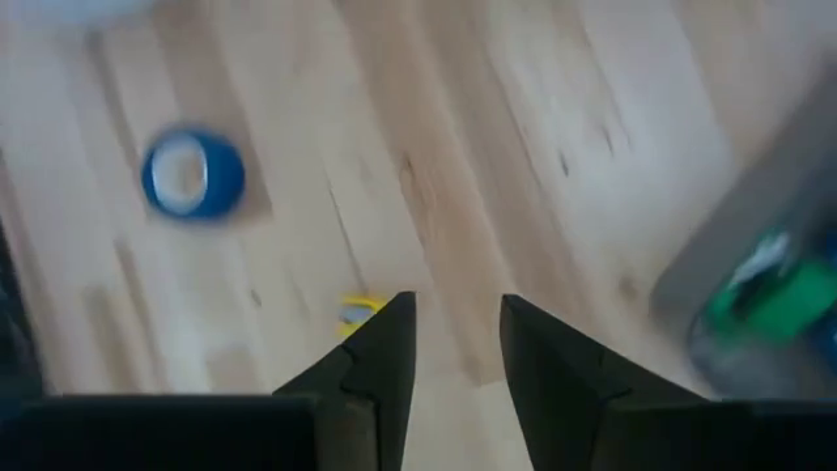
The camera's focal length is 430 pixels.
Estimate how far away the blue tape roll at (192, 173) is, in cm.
28.5
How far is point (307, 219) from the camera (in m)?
0.279
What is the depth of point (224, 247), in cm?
29.4
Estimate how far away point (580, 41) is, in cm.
23.9
